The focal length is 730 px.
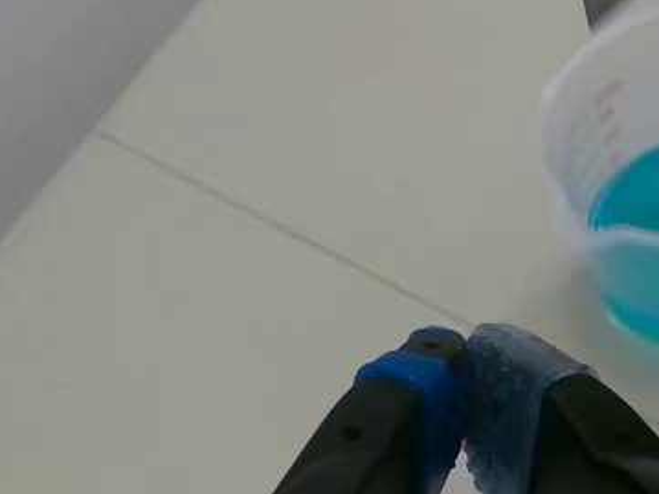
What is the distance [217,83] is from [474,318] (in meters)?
0.246

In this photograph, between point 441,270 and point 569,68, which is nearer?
point 569,68

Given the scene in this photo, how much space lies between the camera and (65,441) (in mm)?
363

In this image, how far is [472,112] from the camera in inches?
14.10

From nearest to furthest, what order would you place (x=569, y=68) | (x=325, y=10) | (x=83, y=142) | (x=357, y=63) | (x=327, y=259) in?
(x=569, y=68) → (x=327, y=259) → (x=357, y=63) → (x=325, y=10) → (x=83, y=142)

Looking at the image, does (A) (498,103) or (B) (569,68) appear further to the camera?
(A) (498,103)

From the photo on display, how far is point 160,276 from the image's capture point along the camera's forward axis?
39.5 centimetres

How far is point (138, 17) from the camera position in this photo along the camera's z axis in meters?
0.666

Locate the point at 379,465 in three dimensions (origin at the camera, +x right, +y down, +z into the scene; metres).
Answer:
(0.006, 0.027, 0.086)

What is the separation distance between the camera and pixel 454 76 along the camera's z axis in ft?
1.238

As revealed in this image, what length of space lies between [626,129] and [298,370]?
6.66 inches

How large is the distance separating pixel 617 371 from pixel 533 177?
10.2cm

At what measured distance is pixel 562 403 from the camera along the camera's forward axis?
96mm

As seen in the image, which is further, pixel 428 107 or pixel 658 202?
pixel 428 107

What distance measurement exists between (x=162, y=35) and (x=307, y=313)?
0.880 feet

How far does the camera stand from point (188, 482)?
12.52 inches

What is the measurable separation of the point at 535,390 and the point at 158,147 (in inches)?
15.08

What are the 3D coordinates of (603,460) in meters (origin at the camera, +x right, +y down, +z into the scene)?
(0.033, 0.026, 0.083)

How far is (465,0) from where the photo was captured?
0.404m

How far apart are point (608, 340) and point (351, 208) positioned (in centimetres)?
14.5

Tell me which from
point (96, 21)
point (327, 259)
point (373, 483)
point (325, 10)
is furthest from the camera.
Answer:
point (96, 21)

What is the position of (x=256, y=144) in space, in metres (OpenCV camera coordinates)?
(-0.040, -0.056, 0.418)

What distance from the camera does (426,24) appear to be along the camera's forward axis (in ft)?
1.336
